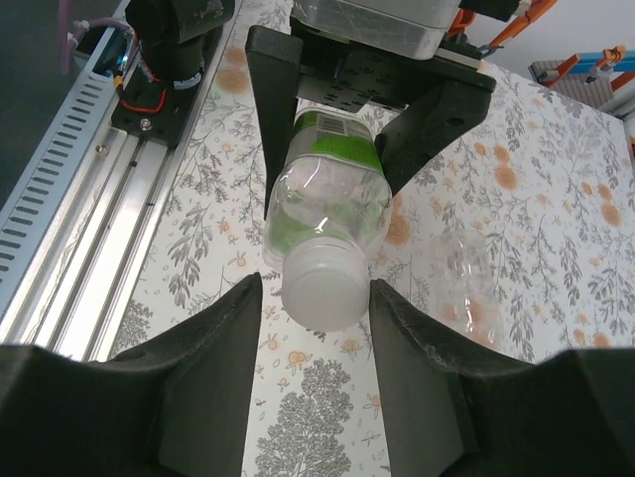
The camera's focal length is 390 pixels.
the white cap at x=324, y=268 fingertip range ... 1.6 cm
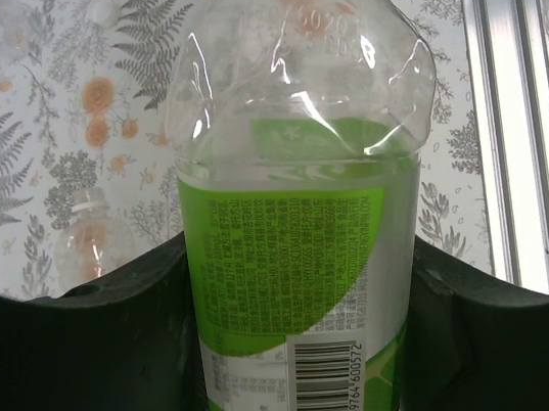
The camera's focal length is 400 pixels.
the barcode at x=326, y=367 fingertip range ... 6.8 cm
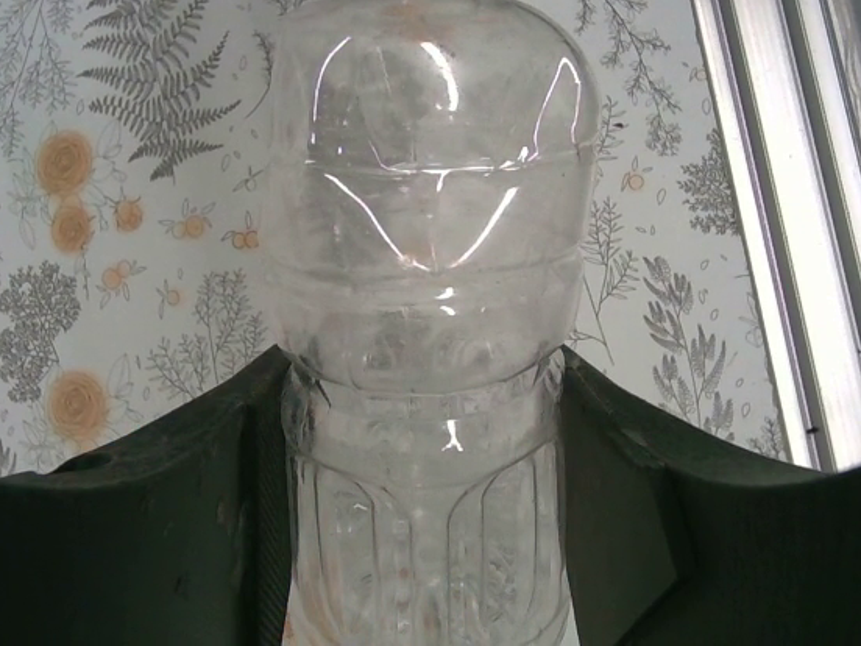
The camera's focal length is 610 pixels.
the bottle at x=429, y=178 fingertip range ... 7.1 cm
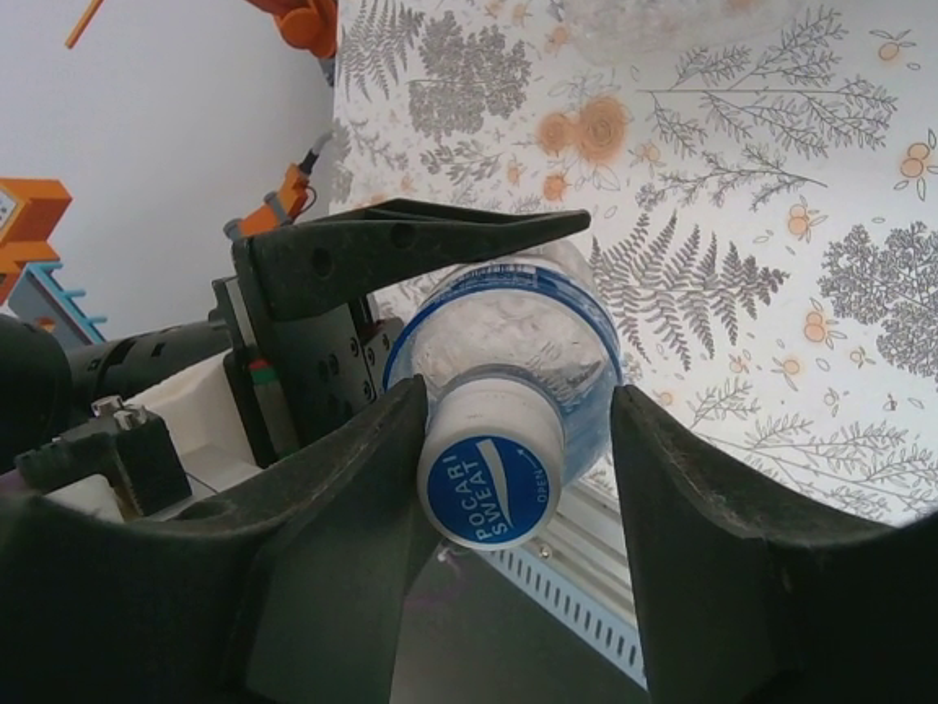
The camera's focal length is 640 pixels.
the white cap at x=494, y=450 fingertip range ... 2.7 cm
